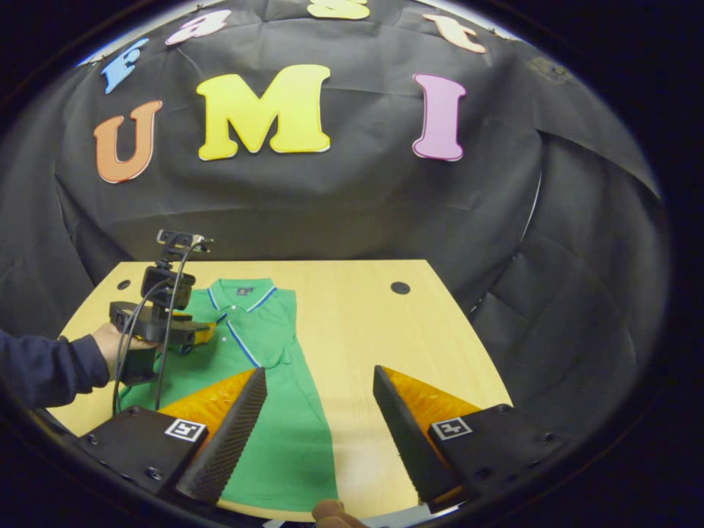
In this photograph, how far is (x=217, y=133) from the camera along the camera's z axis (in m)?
0.45

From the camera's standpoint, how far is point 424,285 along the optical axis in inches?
25.36

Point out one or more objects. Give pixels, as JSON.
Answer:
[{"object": "dark blue sleeve", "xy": [41, 366]}]

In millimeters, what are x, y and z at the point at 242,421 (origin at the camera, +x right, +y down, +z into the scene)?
(-50, 87, 80)

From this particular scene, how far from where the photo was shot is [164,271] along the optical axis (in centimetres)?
23.7

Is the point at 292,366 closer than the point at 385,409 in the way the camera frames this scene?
No

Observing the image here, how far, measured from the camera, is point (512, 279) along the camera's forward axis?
0.78 m

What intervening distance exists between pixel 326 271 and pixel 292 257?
12.3cm

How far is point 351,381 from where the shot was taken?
0.36 metres

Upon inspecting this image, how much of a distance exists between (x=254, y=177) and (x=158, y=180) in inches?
12.13

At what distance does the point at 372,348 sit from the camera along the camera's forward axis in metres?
0.43

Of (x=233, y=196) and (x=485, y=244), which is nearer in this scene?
(x=233, y=196)

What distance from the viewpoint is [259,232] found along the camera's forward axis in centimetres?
63.0

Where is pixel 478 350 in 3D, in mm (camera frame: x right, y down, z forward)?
(288, 208, 435)

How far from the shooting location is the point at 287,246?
2.204 ft

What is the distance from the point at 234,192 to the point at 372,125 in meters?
0.42

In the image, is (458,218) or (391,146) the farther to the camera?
(458,218)

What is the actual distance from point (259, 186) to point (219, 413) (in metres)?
0.60
